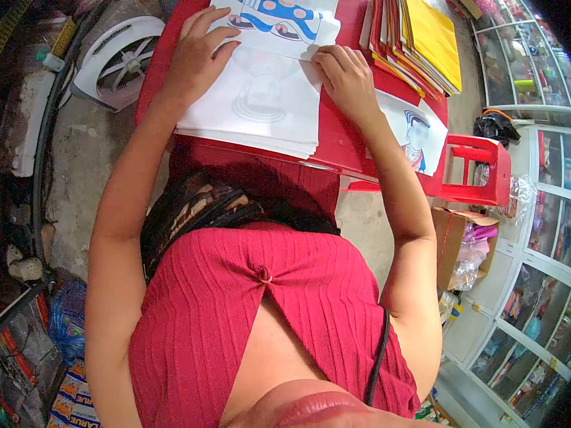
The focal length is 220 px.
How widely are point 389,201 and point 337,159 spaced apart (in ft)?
0.36

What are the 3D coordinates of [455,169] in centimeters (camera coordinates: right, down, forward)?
(107.7, -28.8, 106.2)

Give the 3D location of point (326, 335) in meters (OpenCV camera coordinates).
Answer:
(0.033, 0.096, 0.154)

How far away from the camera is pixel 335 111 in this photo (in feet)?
1.07

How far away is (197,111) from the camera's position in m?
0.26

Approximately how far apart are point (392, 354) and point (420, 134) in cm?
37.6

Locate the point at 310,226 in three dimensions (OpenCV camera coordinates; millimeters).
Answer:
(49, 25, 418)

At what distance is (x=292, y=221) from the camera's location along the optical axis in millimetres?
399

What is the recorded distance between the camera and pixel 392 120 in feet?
1.12

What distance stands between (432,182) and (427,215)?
18.0 centimetres

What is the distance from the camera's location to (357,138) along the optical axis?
0.34m

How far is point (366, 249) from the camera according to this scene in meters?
1.01

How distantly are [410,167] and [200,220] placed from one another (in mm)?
318

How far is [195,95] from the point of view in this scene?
23.7 centimetres

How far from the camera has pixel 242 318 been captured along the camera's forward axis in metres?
0.15

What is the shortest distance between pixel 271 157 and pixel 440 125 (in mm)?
405

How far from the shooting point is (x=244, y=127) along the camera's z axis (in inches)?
10.93
